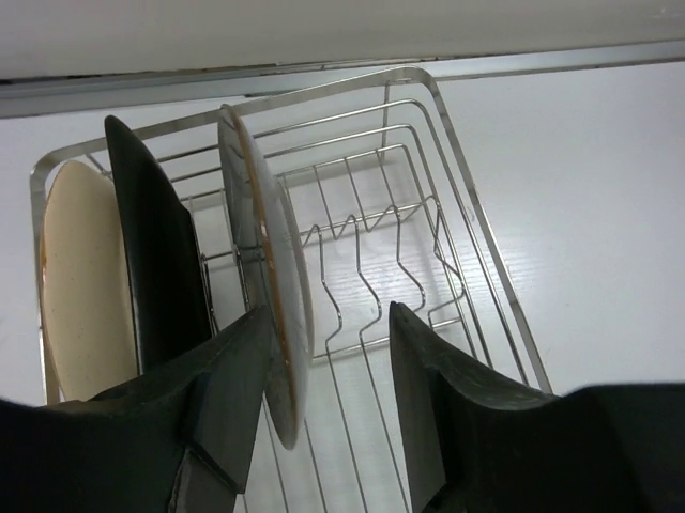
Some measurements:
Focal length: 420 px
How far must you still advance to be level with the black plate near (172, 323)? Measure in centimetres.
2.0 centimetres
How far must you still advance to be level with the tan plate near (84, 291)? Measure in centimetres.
3.3 centimetres
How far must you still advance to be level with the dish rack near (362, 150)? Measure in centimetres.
27.7 centimetres
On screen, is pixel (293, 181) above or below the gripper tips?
above
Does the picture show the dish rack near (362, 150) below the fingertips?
no
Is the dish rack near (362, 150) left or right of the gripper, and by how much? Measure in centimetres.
right 2.4 centimetres
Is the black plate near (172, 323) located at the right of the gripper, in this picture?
no
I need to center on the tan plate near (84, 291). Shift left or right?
left
